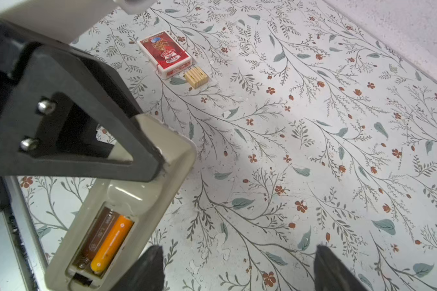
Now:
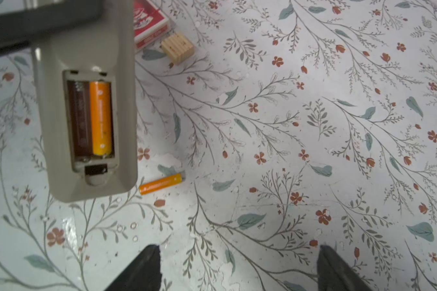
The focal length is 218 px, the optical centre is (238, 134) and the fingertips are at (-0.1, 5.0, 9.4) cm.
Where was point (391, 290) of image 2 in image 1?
[356, 270]
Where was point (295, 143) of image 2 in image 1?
[281, 149]
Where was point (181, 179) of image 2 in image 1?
[191, 168]
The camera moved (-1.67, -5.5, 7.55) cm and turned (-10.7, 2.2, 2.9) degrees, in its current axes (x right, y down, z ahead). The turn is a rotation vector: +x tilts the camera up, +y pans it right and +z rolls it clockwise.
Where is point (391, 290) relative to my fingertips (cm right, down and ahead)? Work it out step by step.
Match in image 1: (356, 270)
Lens distortion: small
With the camera's turn undone = (356, 270) rotated by (10.7, -2.2, -2.9) degrees = (341, 212)
Shift in y = 212 - 290 = -78 px
Pixels from centre = 212 - 134 = 78 px
Depth = (focal length * move down - pixels from centre * move ahead) / shift = (218 * (-5.5) - 78 * 7.55) / (-78) = (-1199 - 588.9) / (-78) = -1787.9 / (-78) = 22.9 cm
Right of the camera ~ 16.1 cm
Down from the camera ~ 15.5 cm
From the fingertips = (right, down, depth) - fingertips = (16.1, 15.5, 22.9) - (-0.1, 5.0, 9.4) = (16.2, 10.5, 13.5) cm
Between the fingers? no
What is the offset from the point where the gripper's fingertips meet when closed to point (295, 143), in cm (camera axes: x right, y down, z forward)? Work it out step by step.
Match in image 1: (281, 149)
Lens distortion: small
With the camera's turn undone = (281, 149) rotated by (10.7, -2.2, -2.9) degrees = (272, 106)
Shift in y = 106 - 143 = -37 px
Pixels from centre = 106 - 134 = -28 px
Depth = (focal length * move down - pixels from centre * move ahead) / shift = (218 * (-5.5) - (-28) * 7.55) / (-37) = (-1199 - (-211.4)) / (-37) = -987.6 / (-37) = 26.7 cm
Right of the camera = (x - centre x) * depth / focal length = (295 - 238) * 26.7 / 218 = 7.0 cm
Down from the camera = (y - centre y) * depth / focal length = (143 - 134) * 26.7 / 218 = 1.1 cm
From the fingertips = (right, down, depth) - fingertips = (7.0, 1.1, 26.7) - (-0.1, 5.0, 9.4) = (7.1, -3.9, 17.3) cm
Between the fingers? no
